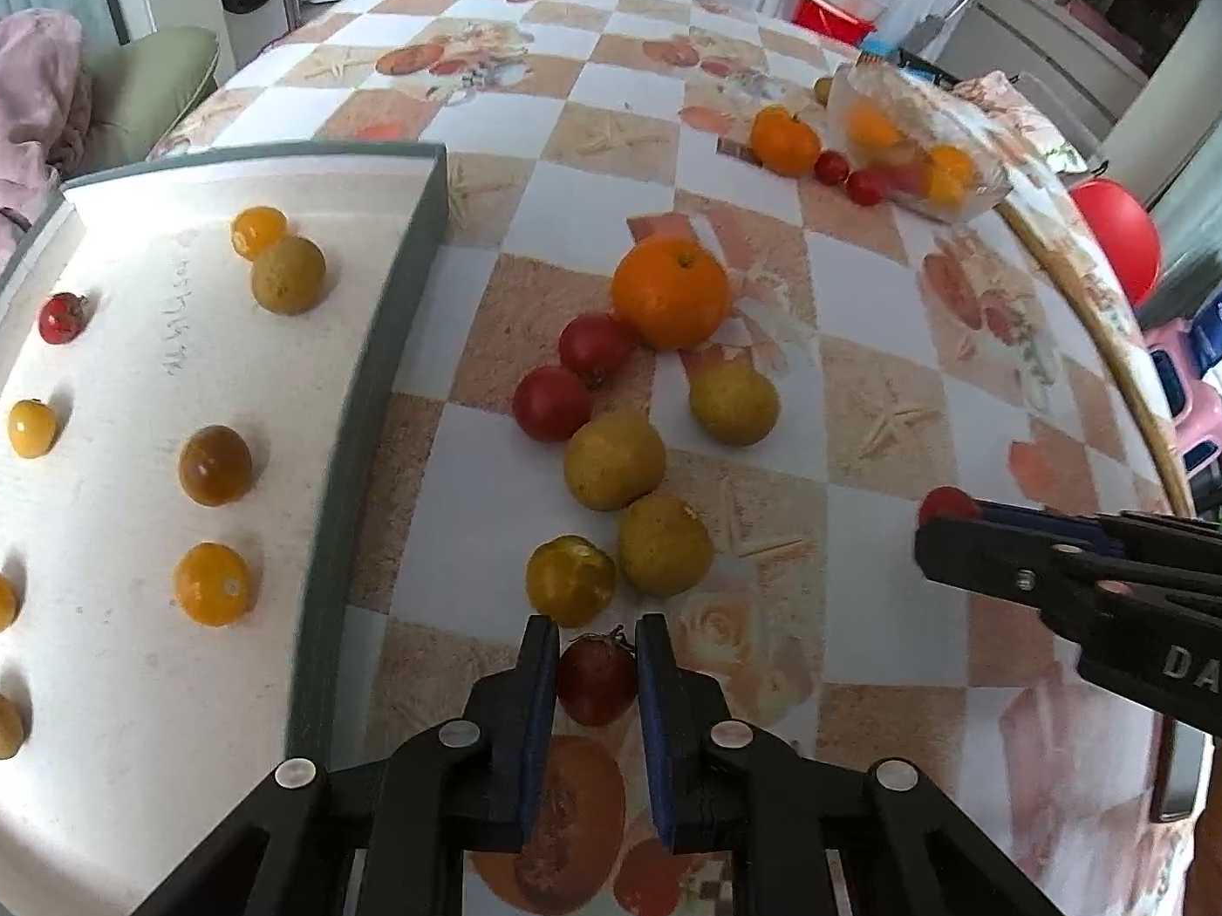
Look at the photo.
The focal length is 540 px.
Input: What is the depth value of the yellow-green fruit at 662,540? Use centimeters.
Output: 13 cm
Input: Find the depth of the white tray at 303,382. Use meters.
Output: 0.15 m
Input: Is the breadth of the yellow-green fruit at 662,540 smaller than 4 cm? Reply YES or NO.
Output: YES
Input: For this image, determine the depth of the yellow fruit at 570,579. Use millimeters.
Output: 130 mm
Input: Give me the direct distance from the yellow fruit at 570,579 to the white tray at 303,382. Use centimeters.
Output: 10 cm
